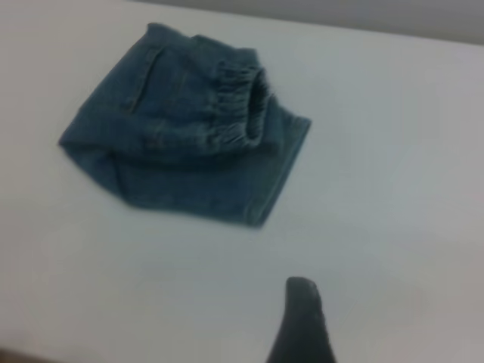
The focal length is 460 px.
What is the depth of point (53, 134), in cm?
63.2
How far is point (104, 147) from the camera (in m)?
0.57
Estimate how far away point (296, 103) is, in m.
0.66
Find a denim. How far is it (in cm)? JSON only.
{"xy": [184, 130], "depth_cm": 54.9}
